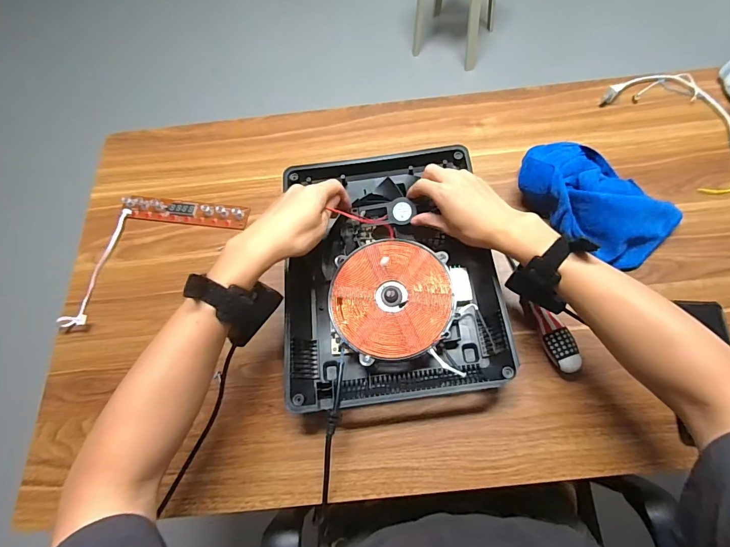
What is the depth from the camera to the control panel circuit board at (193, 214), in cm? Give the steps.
Edges: (122, 206), (247, 219)
True span parallel to the image plane ~ 20.1 cm
Span in the image = sqrt((247 - 122)**2 + (219 - 206)**2) = 126 px
Focal length ~ 390 px
Distance = focal length * true span / span in the image = 390 * 20.1 / 126 = 62.2 cm
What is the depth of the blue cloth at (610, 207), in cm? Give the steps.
Edges: (522, 158), (655, 249)
True span parallel to the image plane ~ 22.7 cm
Span in the image = sqrt((655 - 522)**2 + (249 - 158)**2) = 161 px
Distance = focal length * true span / span in the image = 390 * 22.7 / 161 = 55.0 cm
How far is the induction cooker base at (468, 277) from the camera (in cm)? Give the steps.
Edges: (401, 153), (399, 402)
True span parallel to the image plane ~ 33.6 cm
Span in the image = sqrt((401 - 399)**2 + (402 - 153)**2) = 249 px
Distance = focal length * true span / span in the image = 390 * 33.6 / 249 = 52.6 cm
